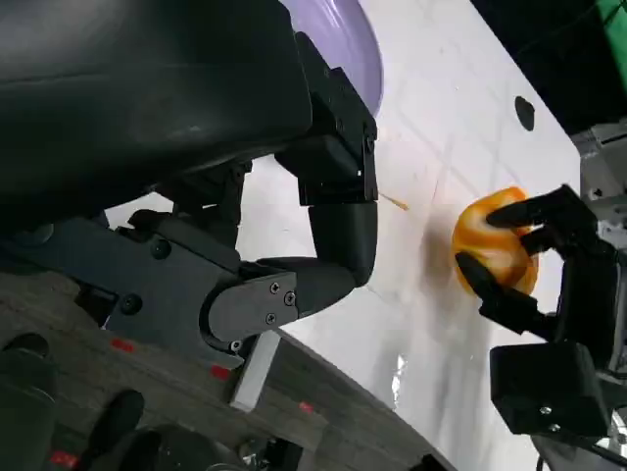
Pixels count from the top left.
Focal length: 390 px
lens-to-point at (570, 389) distance	205 mm.
the held roll at (495, 250) distance from viewpoint	312 mm.
the point at (80, 319) camera range	835 mm.
the point at (249, 229) range from camera	269 mm.
